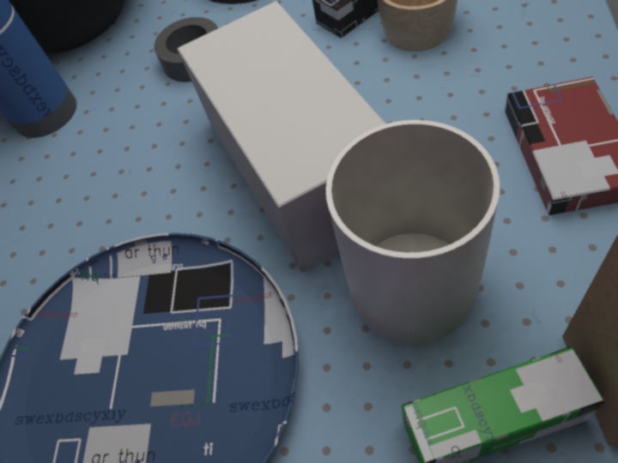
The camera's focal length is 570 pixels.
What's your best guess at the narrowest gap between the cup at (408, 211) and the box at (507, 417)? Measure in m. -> 0.032
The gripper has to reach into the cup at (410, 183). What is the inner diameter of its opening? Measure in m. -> 0.065
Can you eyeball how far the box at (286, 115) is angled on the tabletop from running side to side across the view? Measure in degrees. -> 62
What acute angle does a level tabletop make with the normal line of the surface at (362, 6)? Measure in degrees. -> 0
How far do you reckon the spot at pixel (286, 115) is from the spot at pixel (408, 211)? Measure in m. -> 0.082
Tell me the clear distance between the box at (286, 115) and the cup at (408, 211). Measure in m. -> 0.005
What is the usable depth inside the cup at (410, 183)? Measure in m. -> 0.089
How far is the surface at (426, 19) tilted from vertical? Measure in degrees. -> 1
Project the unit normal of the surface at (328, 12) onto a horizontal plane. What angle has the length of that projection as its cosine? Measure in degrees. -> 0
